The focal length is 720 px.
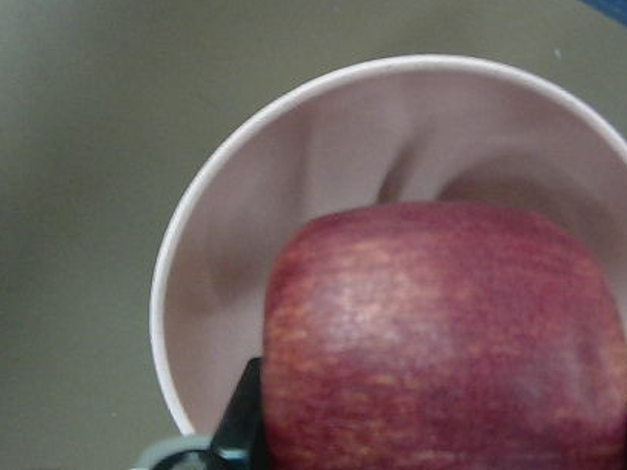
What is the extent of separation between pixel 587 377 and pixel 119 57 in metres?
0.144

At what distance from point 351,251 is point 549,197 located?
8.9 centimetres

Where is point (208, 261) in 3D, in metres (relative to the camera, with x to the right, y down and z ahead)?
(-0.026, 0.007, 0.187)

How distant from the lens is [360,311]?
123mm

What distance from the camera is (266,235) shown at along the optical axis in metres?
0.202

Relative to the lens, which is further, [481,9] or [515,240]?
[481,9]

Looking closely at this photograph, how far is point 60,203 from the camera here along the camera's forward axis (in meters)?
0.209

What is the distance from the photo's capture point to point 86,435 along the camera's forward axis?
0.759 feet

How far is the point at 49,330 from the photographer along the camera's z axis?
0.220 meters

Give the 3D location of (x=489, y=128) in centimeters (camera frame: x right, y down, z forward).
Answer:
(4.8, -2.9, 19.3)

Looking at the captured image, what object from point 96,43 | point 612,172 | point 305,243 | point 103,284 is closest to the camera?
point 305,243

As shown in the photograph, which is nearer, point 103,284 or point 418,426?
point 418,426

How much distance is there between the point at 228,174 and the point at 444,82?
0.061 m

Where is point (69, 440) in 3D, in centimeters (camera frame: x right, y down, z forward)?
(-7.4, 6.3, 23.2)

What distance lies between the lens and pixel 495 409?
4.54 inches

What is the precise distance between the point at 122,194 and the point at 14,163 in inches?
1.14

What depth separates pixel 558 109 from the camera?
18.0cm

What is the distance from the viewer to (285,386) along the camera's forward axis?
4.94 inches

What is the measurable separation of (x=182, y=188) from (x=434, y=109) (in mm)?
74

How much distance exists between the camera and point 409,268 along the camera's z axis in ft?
0.412

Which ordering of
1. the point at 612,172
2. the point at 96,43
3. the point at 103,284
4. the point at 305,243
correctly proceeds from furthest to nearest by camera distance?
the point at 103,284, the point at 96,43, the point at 612,172, the point at 305,243

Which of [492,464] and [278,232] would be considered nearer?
[492,464]

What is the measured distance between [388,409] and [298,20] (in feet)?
0.382
